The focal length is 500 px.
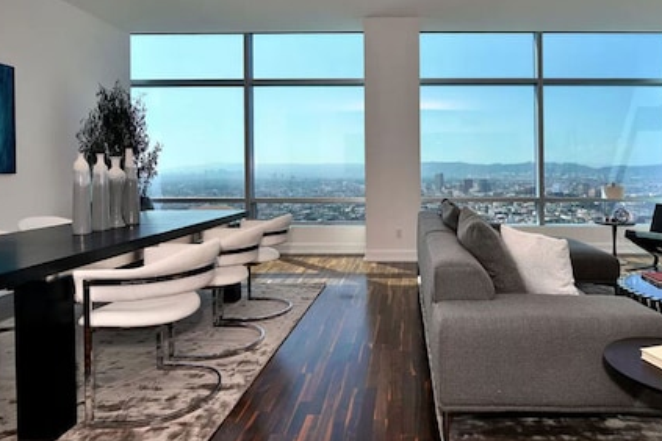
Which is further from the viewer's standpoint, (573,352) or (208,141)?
(208,141)

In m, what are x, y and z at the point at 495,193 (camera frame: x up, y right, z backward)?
(0.39, 2.32, -6.83)

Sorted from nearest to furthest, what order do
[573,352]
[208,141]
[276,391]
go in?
[573,352], [276,391], [208,141]

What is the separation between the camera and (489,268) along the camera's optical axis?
248 centimetres

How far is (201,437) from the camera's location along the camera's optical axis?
2335mm

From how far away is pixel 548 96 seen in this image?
6596 mm

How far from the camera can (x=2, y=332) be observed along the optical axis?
3.91 m

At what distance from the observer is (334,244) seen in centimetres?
704

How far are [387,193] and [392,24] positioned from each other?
210cm

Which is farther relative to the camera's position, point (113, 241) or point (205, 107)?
point (205, 107)

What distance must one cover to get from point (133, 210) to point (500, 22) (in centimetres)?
486

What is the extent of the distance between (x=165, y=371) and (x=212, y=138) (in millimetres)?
4680

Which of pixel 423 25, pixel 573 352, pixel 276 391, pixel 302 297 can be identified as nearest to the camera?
pixel 573 352

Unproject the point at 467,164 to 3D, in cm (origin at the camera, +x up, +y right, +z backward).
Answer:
(78, 192, -681)

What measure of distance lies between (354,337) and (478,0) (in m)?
3.91

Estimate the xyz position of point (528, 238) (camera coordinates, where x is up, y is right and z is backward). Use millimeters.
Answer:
(-96, 1059, -2605)

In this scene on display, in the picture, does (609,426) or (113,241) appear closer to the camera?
(609,426)

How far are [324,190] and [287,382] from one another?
4.37 metres

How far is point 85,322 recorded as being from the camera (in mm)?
2449

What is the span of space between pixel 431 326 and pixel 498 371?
47 centimetres

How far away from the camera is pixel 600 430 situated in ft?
7.18

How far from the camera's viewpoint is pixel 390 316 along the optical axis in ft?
13.1

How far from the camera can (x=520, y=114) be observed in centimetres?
669
